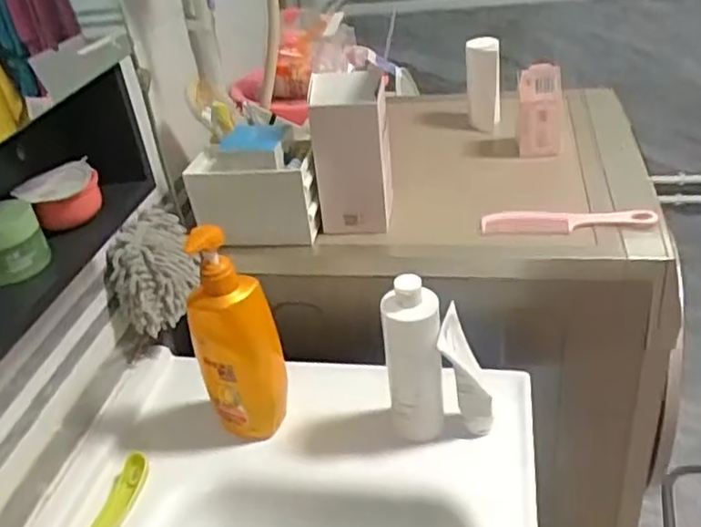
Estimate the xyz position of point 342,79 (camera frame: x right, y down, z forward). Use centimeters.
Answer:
(-0.9, -21.6, 79.5)

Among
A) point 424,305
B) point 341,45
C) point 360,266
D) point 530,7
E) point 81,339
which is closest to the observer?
point 424,305

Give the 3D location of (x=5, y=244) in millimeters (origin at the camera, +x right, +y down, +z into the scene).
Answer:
(-288, -16, 565)

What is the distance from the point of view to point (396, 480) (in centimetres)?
73.0

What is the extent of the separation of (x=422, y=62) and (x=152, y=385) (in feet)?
4.39

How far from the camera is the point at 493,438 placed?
75.6 centimetres

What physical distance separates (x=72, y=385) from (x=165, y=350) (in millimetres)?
150

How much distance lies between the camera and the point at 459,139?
1.10m

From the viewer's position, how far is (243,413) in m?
0.77

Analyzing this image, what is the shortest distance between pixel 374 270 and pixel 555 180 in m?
0.39

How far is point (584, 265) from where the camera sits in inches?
31.87

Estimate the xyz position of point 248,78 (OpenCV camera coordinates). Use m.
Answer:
(-0.174, -0.312, 1.145)

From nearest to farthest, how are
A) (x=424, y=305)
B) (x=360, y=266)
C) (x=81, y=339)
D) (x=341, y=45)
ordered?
(x=424, y=305), (x=81, y=339), (x=360, y=266), (x=341, y=45)

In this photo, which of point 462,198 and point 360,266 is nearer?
point 360,266

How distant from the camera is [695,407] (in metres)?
1.77

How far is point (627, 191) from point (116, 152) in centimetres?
81.9

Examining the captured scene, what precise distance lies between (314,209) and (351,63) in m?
0.36

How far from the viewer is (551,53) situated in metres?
1.83

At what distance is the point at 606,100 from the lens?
107.0 cm

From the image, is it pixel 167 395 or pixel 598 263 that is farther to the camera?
pixel 167 395

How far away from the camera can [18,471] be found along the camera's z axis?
69.7 cm

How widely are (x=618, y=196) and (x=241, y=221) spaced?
644 millimetres

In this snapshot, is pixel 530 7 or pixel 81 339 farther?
pixel 530 7
